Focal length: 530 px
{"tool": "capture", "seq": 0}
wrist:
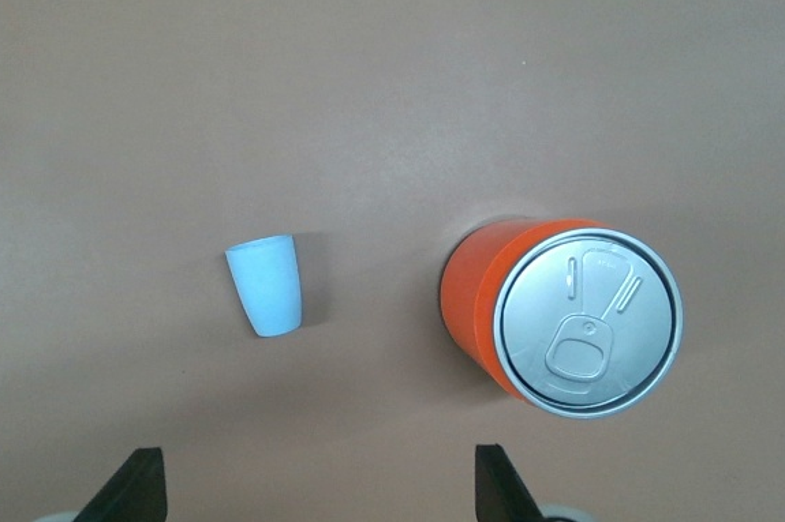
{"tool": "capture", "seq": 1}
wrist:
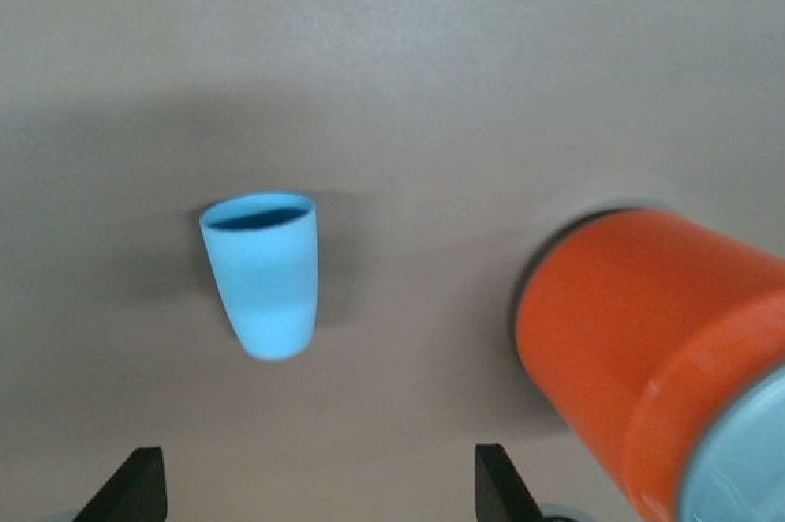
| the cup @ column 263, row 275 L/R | Left. |
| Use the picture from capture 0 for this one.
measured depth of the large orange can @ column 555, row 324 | 450 mm. |
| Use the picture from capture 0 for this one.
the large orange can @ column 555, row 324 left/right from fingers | 185 mm to the right. |
